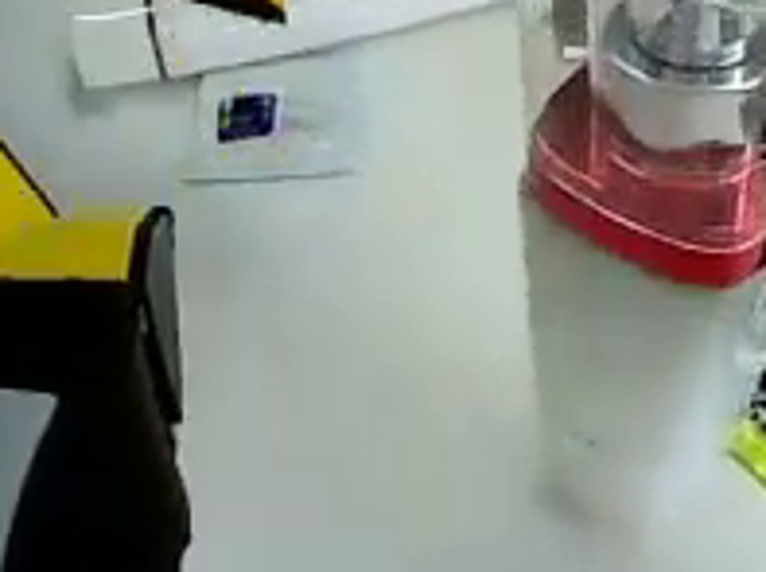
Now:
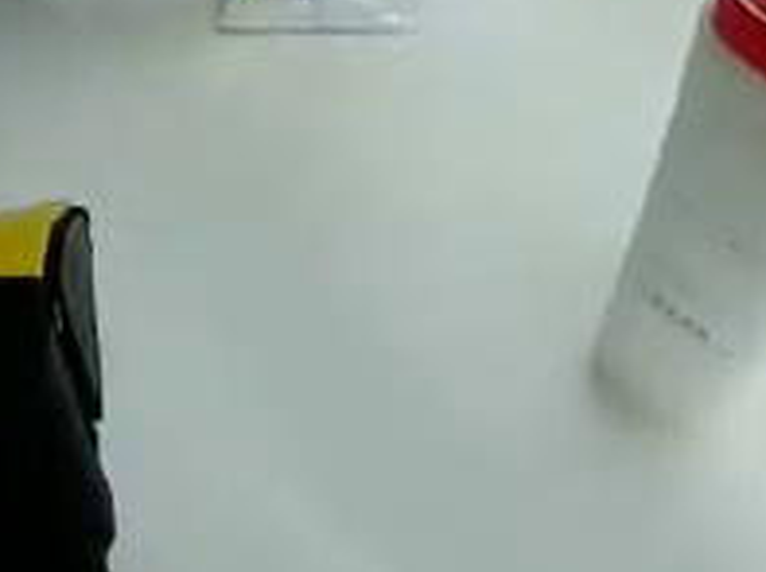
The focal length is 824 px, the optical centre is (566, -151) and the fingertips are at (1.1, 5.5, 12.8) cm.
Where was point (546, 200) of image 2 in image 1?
[499, 326]
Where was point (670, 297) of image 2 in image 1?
[572, 421]
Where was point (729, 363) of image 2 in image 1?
[643, 469]
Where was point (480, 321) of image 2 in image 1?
[434, 441]
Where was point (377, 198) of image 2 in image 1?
[337, 333]
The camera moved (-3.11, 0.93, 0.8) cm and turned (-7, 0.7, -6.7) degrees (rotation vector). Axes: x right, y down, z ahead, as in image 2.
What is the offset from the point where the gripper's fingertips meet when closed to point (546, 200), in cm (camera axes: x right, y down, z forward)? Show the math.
In image 1: (499, 326)
Lens distortion: too large to triangulate
Estimated depth ≈ 21.2 cm
Right of the camera ≈ -0.6 cm
Down from the camera ≈ 9.6 cm
Offset = (right, down, depth) - fingertips = (-0.6, 9.6, 21.2) - (1.1, 5.5, 12.8) = (-1.7, 4.1, 8.4) cm
Between the fingers? no
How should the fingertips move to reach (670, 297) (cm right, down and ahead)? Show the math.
In image 1: (572, 421)
Lens distortion: too large to triangulate
Estimated depth ≈ 13.4 cm
Right of the camera ≈ 1.9 cm
Down from the camera ≈ 8.2 cm
Offset = (right, down, depth) - fingertips = (1.9, 8.2, 13.4) - (1.1, 5.5, 12.8) = (0.8, 2.7, 0.6) cm
Between the fingers? no
